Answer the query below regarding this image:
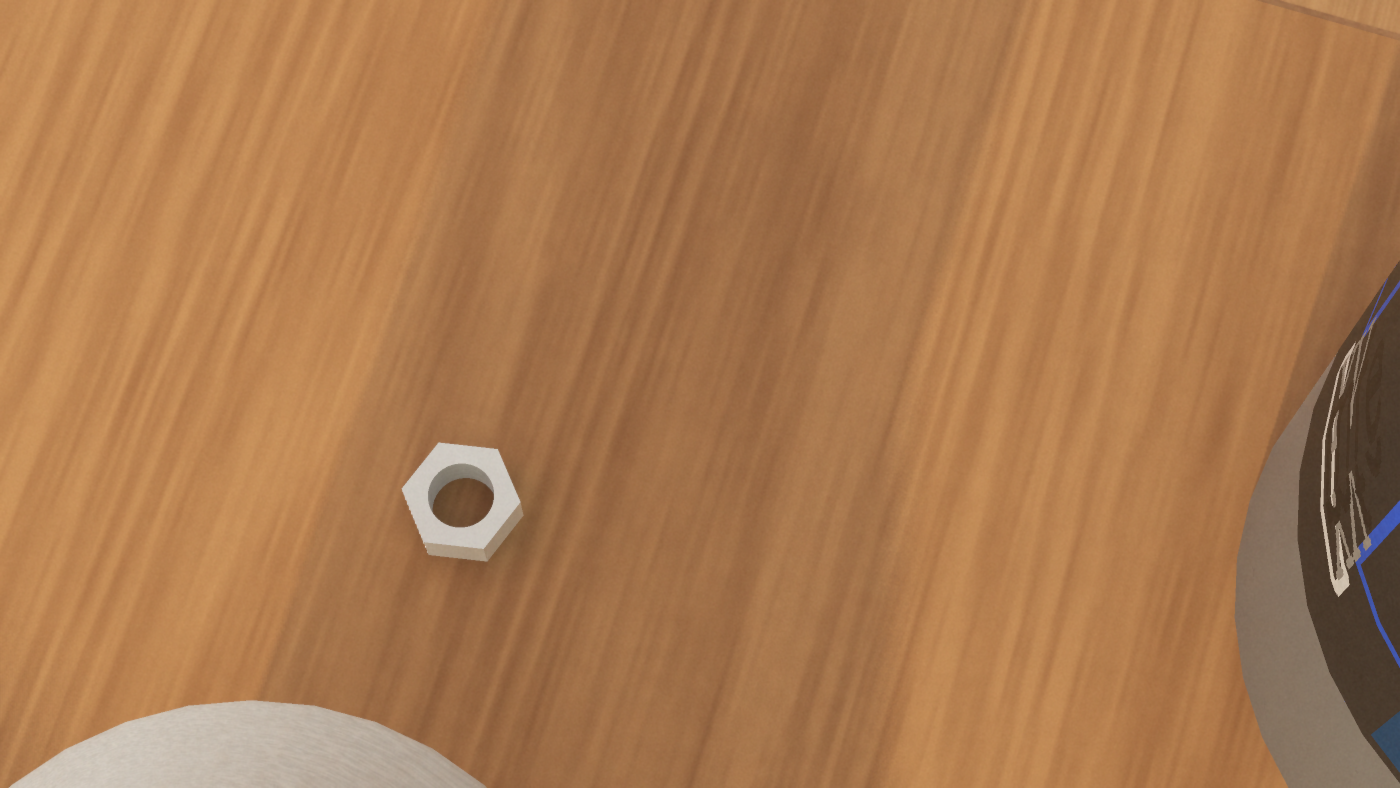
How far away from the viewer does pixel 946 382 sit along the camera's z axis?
371 millimetres

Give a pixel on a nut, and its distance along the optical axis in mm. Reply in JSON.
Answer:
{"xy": [448, 470], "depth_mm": 362}

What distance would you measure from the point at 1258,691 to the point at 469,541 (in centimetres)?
9.8

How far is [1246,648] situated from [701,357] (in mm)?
77

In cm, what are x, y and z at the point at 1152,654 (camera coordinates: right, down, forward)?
(5.6, 3.2, 36.1)

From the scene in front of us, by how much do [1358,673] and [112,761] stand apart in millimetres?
139

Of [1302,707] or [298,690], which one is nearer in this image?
[1302,707]

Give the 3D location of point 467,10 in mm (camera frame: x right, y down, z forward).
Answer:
(-31, -51, 386)

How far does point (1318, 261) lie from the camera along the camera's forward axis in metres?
0.376

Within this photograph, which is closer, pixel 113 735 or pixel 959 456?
pixel 113 735

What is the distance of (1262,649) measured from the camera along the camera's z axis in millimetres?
347

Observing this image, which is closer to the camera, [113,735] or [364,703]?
[113,735]

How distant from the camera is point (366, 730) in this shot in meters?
0.243

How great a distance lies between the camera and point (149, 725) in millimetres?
243

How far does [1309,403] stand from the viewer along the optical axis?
0.339 metres

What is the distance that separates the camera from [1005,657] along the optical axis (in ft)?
1.183

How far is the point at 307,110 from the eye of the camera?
0.382m
